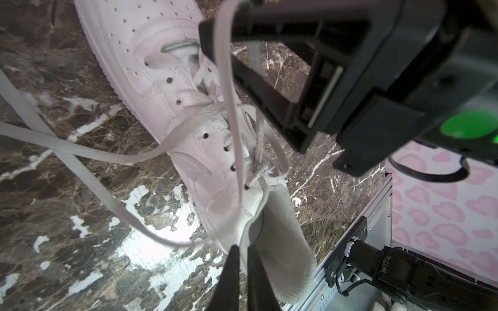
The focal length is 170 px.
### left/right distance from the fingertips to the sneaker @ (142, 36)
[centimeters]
Roughly 6 cm to the left.

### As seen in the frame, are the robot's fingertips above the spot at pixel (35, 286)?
Yes.

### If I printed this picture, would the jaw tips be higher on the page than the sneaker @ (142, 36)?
No.

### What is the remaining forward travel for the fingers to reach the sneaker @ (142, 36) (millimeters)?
63 mm along the approach axis.

